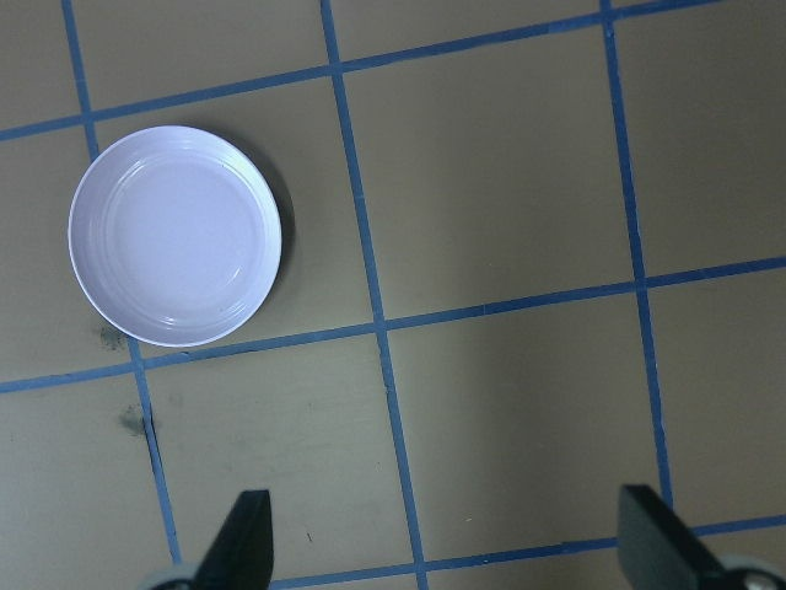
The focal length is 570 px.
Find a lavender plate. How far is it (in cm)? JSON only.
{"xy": [175, 236], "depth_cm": 53.3}
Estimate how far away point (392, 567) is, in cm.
55.2
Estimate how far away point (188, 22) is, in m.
0.520
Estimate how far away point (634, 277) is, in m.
0.514
